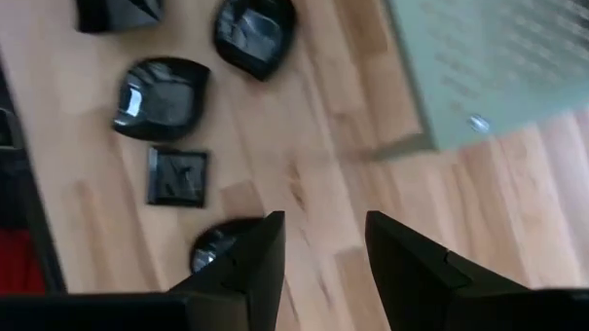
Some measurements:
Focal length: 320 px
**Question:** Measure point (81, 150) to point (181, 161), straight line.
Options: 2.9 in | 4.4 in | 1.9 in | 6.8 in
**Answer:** 4.4 in

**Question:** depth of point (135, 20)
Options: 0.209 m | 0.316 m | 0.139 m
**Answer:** 0.316 m

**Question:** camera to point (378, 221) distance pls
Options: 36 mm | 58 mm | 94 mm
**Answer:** 94 mm

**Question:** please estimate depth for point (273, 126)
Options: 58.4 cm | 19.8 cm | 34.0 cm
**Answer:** 34.0 cm

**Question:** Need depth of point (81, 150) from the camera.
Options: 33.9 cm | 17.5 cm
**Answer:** 33.9 cm

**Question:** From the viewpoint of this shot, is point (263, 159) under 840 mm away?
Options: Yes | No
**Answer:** Yes

